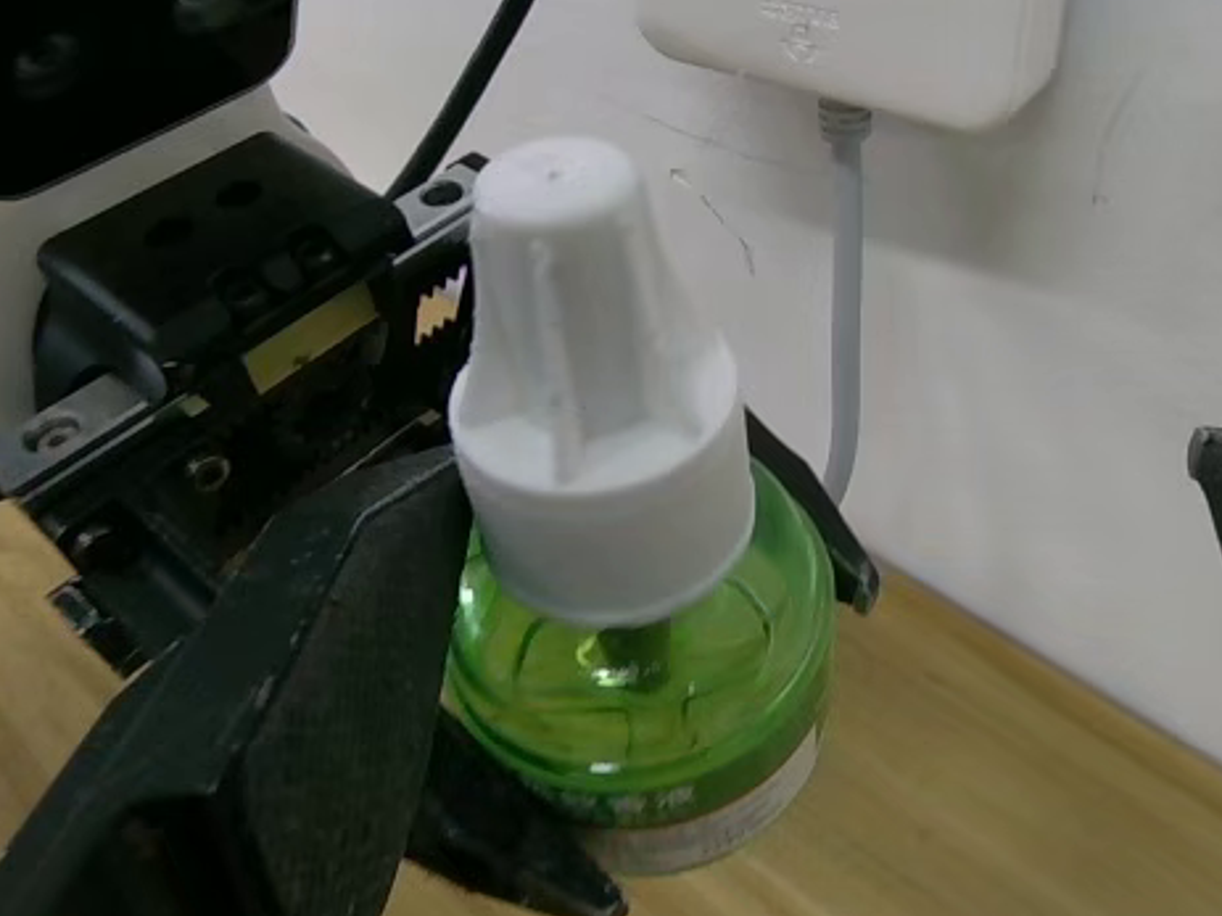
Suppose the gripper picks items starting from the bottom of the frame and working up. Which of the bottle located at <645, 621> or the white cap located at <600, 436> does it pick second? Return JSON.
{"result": "the white cap"}
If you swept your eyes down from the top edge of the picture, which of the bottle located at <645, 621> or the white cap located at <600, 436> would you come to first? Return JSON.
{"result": "the white cap"}
